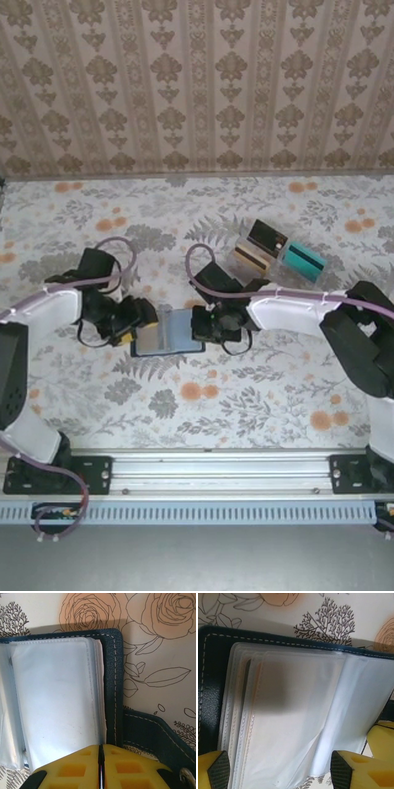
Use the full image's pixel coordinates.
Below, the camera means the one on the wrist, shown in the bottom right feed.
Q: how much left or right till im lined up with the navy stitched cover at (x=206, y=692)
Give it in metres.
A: For the fingers to line up with the navy stitched cover at (x=206, y=692), the hand should shift 0.032m to the left.
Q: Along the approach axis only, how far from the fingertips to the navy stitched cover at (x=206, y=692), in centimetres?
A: Moving straight along its axis, the tool tip reaches the level of the navy stitched cover at (x=206, y=692) after 0.6cm.
